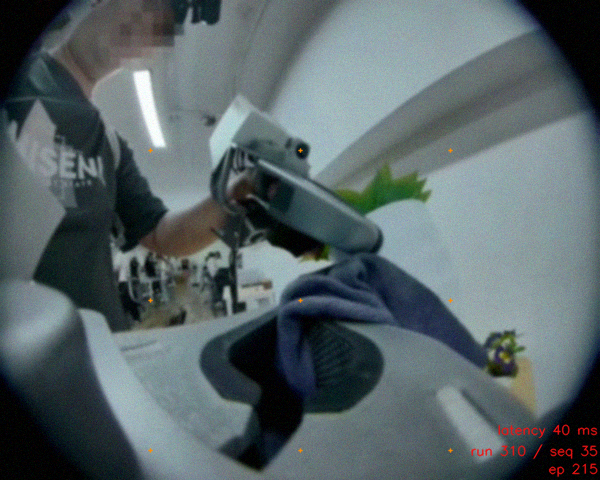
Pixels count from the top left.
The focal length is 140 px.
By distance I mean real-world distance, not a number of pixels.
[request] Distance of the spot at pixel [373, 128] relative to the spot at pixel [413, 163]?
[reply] approx 18.0 centimetres
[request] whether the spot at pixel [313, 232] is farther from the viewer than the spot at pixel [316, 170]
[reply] No
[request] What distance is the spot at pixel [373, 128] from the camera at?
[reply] Around 34.8 centimetres.
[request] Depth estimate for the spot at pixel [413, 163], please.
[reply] Approximately 37.4 centimetres.
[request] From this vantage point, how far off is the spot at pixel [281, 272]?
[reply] 139.7 centimetres from the camera.
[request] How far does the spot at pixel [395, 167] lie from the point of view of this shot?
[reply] I'd say 43.4 centimetres.
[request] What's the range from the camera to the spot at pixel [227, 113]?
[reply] 11.6 centimetres or so.
